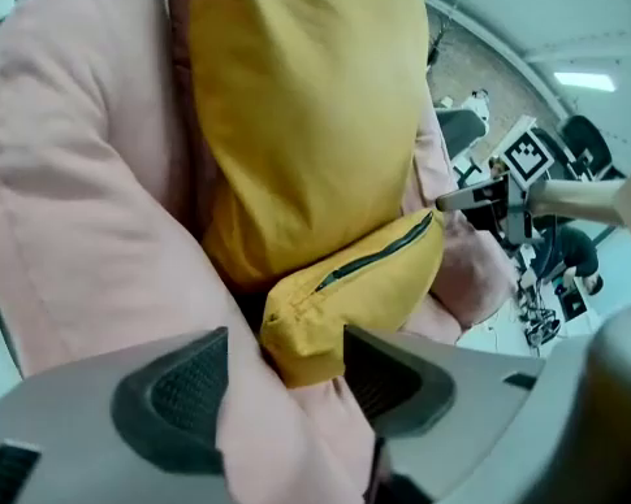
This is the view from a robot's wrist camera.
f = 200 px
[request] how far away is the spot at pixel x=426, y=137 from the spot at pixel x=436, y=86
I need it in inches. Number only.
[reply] 163.9
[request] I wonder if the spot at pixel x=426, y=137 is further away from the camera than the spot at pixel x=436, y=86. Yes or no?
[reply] no
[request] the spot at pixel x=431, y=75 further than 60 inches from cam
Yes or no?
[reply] yes
